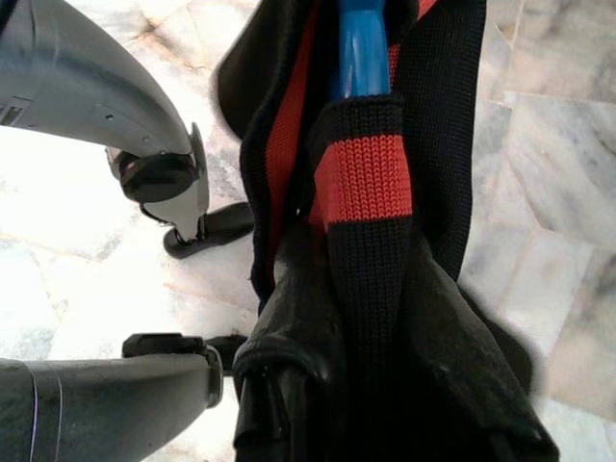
Input: closer to camera: the spot at x=542, y=217 or the spot at x=174, y=187?
Output: The spot at x=174, y=187.
Input: From where the camera stands, is the spot at x=598, y=19 or the spot at x=38, y=326 closer?
Output: The spot at x=38, y=326.
Input: Quick one: depth of the spot at x=215, y=299? Report lengths in mm. No need to be exact.
Output: 733 millimeters.
Input: How far does the spot at x=598, y=19 sit from the spot at x=215, y=299? Report lengths in mm. No need to be exact.
Output: 1061 millimeters.
